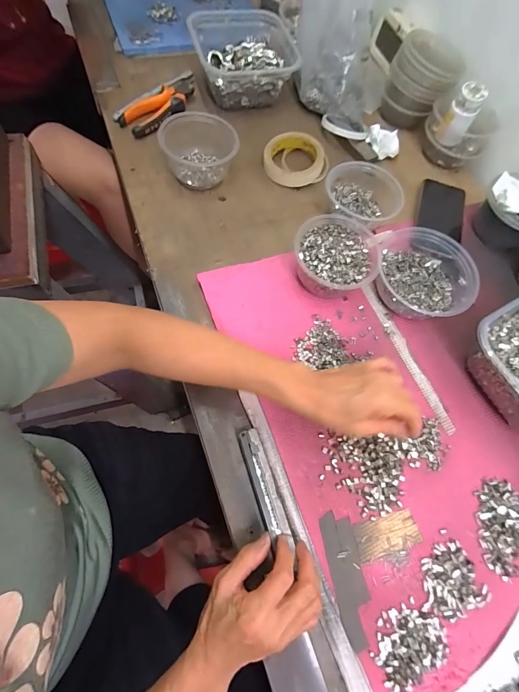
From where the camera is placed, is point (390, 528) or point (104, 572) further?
point (104, 572)

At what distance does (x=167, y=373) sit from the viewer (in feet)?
1.208

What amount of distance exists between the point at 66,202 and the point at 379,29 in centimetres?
73.8

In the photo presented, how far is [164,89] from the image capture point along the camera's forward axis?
0.579 metres

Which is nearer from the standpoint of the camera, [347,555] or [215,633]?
[215,633]

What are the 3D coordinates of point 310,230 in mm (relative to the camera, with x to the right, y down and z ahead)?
(68, -156, 463)

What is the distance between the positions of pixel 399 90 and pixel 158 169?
1.473 ft

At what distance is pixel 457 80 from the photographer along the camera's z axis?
58.0 centimetres

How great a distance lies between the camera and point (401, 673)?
0.329 meters

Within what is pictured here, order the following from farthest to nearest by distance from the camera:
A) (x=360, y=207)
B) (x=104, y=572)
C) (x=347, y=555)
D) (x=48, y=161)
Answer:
(x=48, y=161) > (x=360, y=207) > (x=104, y=572) > (x=347, y=555)

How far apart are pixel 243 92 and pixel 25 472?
642 mm

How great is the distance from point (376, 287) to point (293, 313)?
13.2 cm

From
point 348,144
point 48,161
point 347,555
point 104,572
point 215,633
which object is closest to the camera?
point 215,633

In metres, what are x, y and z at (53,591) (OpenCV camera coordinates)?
(-0.171, 0.203, 0.285)

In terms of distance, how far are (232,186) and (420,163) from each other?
348mm

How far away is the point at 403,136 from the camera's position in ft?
2.135

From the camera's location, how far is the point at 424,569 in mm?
368

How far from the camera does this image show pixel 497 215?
513mm

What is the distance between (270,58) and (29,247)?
1.648 ft

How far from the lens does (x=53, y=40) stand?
0.749 metres

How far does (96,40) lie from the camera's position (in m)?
0.673

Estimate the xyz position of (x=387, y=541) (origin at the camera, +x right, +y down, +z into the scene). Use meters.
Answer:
(0.141, 0.214, 0.377)
